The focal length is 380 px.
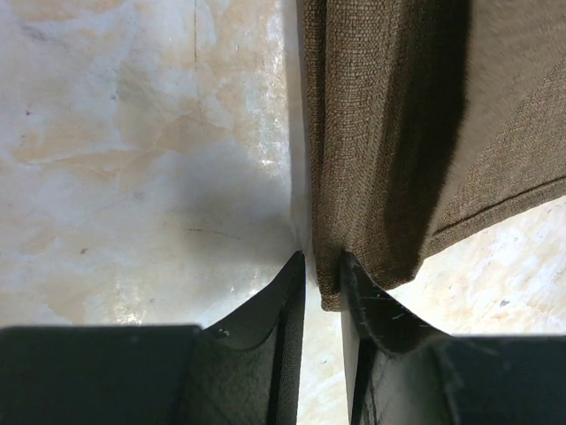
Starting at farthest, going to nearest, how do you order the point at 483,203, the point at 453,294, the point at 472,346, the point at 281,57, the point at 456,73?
the point at 453,294 > the point at 483,203 > the point at 456,73 > the point at 281,57 > the point at 472,346

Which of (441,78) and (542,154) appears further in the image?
(542,154)

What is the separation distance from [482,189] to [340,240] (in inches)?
3.18

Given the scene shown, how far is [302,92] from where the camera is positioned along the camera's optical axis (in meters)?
0.119

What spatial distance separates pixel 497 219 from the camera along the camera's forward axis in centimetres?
18.5

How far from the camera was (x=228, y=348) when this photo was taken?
4.3 centimetres

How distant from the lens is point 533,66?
0.489 feet

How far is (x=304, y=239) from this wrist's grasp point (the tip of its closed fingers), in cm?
1.1

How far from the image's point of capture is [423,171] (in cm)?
15.5

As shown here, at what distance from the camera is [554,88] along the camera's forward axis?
163 mm

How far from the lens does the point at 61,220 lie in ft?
0.361

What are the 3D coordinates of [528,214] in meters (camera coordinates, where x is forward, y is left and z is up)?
(0.210, -0.144, -0.001)

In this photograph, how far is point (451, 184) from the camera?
6.28 inches

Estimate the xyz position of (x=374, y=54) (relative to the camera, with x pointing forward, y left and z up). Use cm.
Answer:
(11.7, -2.9, 4.9)

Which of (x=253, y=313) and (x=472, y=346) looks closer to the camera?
(x=472, y=346)

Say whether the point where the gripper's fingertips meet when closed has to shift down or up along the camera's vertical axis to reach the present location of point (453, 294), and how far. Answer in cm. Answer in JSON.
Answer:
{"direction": "down", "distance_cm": 2.9}

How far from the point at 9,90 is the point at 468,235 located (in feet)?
0.591

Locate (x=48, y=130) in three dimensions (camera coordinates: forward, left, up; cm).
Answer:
(9.8, 5.7, 2.0)

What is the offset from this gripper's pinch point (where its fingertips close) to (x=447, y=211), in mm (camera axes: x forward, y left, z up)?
(21, -60, 20)

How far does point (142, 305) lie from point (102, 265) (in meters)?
0.021

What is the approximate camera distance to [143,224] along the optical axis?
0.393ft

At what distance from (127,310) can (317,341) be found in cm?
8.9

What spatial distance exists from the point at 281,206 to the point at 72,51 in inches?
2.92

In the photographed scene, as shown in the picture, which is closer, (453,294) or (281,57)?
(281,57)

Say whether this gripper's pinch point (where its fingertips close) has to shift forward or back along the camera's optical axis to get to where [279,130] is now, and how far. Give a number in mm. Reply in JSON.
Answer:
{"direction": "back", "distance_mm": 26}

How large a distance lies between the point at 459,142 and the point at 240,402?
0.137 m

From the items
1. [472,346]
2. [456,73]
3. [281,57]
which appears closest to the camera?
[472,346]
